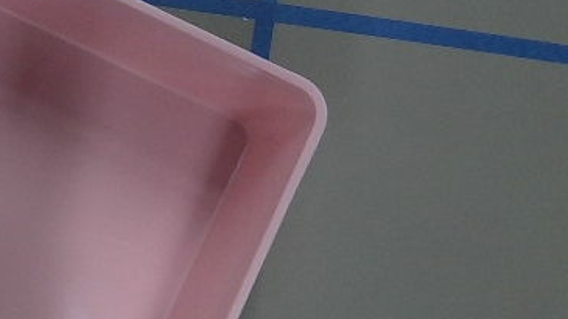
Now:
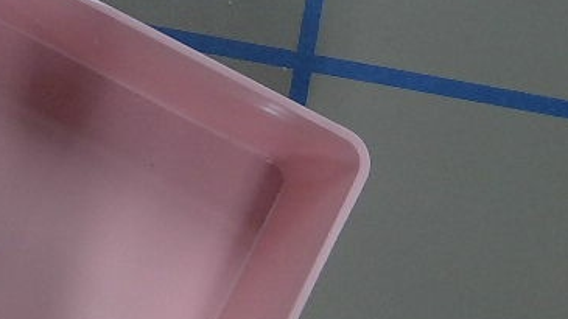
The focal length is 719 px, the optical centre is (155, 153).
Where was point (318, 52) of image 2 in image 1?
[281, 0]
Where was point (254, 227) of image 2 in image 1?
[218, 189]
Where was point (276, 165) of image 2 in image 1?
[238, 122]
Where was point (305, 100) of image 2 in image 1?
[268, 52]
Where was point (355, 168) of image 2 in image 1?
[312, 120]
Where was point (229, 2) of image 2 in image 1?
out of view
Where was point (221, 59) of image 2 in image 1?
[178, 12]
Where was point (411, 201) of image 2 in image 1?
[384, 155]
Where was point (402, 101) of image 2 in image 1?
[372, 50]
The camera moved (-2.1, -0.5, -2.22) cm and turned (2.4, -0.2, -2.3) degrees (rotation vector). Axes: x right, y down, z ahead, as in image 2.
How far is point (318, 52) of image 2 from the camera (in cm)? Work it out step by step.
Match in image 1: (281, 0)
Lens distortion: small
Corrected for the turn = (281, 0) rotated by (-2.4, 0.2, 2.3) degrees = (288, 36)
Disparity in x = 288 - 318 = -30 px
Pixels from centre = 288 - 155 = 133 px
Depth = (focal length * move right - pixels from centre * move ahead) / disparity = (719 * (-2.1) - 133 * (-2.22)) / (-30) = (-1509.9 - (-295.26)) / (-30) = -1214.64 / (-30) = 40.5 cm
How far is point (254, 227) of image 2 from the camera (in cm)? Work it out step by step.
Match in image 1: (218, 189)
Lens distortion: small
Corrected for the turn = (218, 189) rotated by (-2.4, 0.2, 2.3) degrees = (219, 222)
Disparity in x = 219 - 254 = -35 px
Pixels from centre = 219 - 155 = 64 px
Depth = (focal length * move right - pixels from centre * move ahead) / disparity = (719 * (-2.1) - 64 * (-2.22)) / (-35) = (-1509.9 - (-142.08)) / (-35) = -1367.82 / (-35) = 39.1 cm
